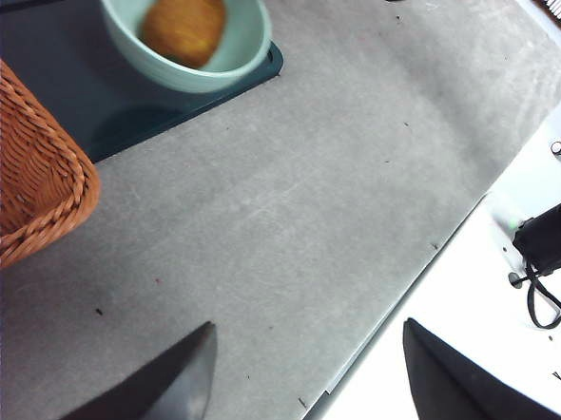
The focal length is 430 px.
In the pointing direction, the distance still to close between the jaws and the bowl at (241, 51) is 296 mm.
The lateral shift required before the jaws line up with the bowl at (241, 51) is 61 mm to the left.
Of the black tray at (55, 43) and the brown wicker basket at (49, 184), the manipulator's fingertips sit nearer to the brown wicker basket.
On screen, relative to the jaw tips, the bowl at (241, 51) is higher.
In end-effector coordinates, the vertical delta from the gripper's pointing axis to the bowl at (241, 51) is 83 mm up.
